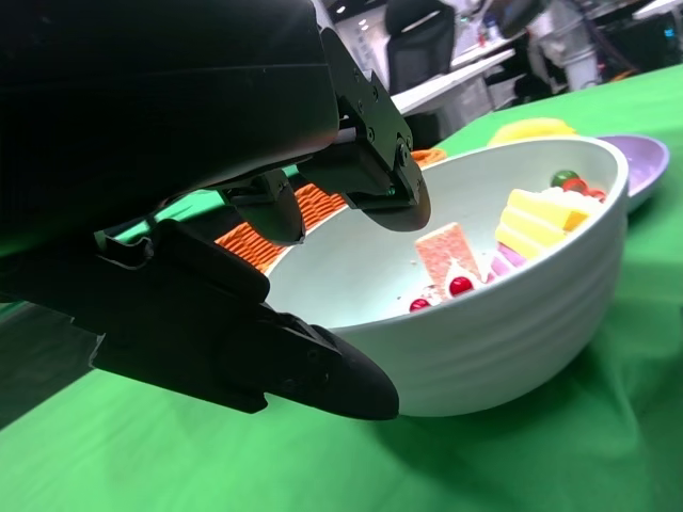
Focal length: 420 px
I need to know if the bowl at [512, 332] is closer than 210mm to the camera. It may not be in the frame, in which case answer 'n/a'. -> Yes.
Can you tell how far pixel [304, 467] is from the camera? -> 218mm.
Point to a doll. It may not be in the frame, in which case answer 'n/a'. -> n/a
